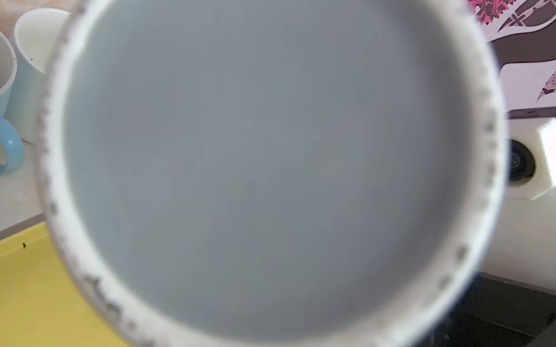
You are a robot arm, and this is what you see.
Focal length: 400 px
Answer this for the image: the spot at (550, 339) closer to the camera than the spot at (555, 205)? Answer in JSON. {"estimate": true}
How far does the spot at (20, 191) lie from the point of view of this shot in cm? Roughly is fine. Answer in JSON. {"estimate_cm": 32}
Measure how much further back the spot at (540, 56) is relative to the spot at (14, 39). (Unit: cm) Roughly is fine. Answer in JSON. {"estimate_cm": 32}
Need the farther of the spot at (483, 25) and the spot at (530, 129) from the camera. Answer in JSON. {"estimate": "spot at (483, 25)"}
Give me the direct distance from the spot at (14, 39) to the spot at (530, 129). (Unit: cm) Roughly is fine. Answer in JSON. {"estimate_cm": 34}
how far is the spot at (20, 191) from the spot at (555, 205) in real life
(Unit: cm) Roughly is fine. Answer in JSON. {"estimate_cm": 37}
